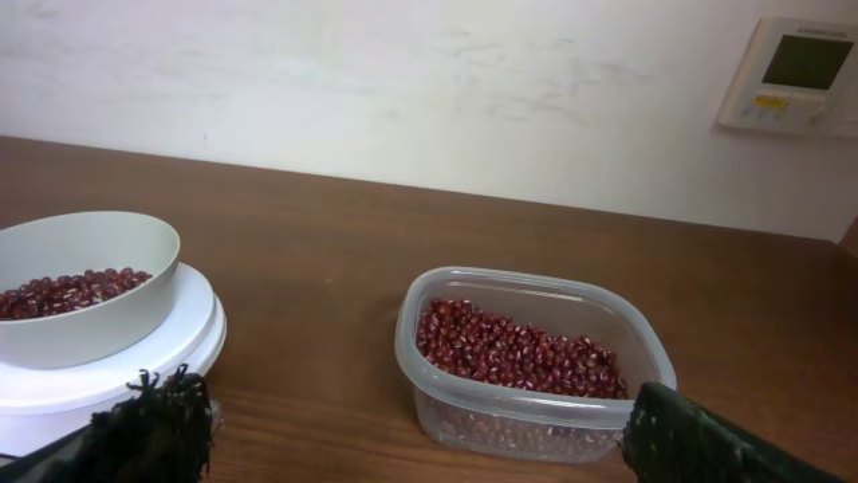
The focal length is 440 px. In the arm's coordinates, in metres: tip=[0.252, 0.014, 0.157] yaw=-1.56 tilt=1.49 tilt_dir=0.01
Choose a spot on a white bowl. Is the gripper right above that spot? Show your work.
White bowl: pixel (67, 243)
Spot straight below the gripper: below the image
Offset right in the image ≈ -0.246 m
Offset up in the image ≈ 0.196 m
Image right, in the arm's axes = (cos(yaw), sin(yaw)) = (cos(-1.56), sin(-1.56)) = (0.011, -1.000)
Image up, in the arm's axes = (-sin(yaw), cos(yaw)) = (1.000, 0.011)
Move = offset right × image right + offset up × image up = -0.246 × (0.011, -1.000) + 0.196 × (1.000, 0.011) = (0.193, 0.248) m
Goal = tip + move = (0.252, 0.014) + (0.193, 0.248) = (0.445, 0.262) m
Length of the move = √(0.193² + 0.248²) = 0.314 m
Lined up (within 0.02 m)? 0.314 ≥ 0.02, so no
